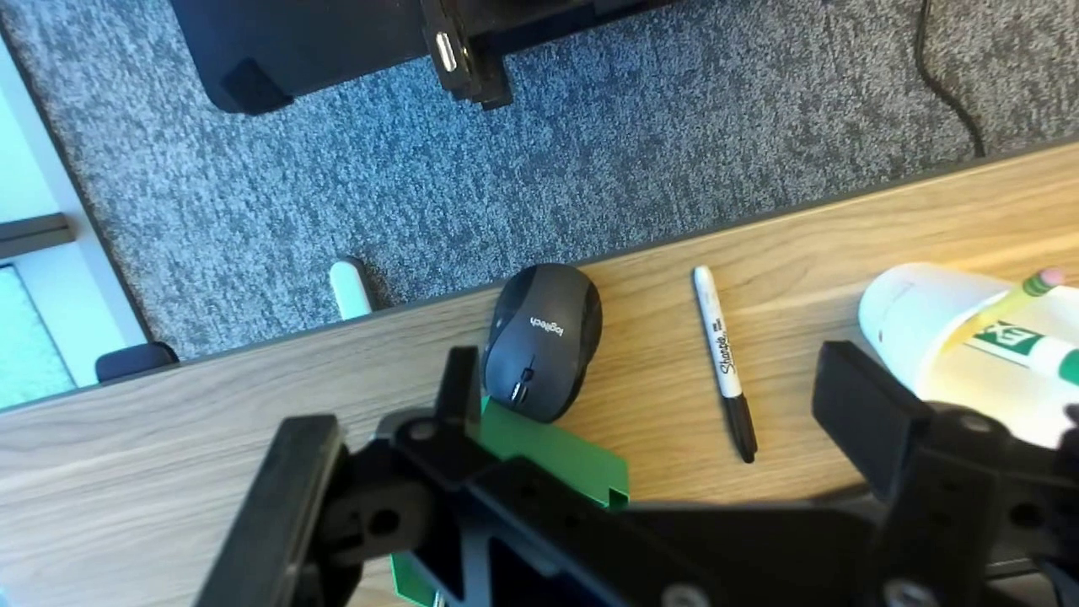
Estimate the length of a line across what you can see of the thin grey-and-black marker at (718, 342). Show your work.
Physical size ≈ 13.5 cm
Opposite edges: (698, 267), (750, 463)
Size in pixels = √((750 − 698)² + (463 − 267)²) = 203 px
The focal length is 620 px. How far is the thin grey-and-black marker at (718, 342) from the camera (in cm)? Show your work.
Depth = focal length × physical size / size in pixels = 620 × 13.5 / 203 = 41.2 cm
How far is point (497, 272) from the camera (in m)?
1.196
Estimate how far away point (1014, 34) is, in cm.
98.2
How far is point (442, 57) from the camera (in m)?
0.315
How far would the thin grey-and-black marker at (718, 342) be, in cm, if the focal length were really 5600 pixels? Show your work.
Depth = focal length × physical size / size in pixels = 5600 × 13.5 / 203 = 372.4 cm
